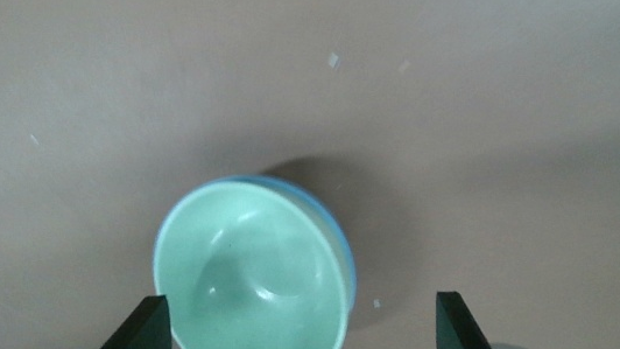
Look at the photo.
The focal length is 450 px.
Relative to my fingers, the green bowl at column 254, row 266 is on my left.
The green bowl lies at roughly 33 cm from the camera.
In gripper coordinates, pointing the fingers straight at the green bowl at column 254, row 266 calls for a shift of 5 cm to the left and 5 cm down.
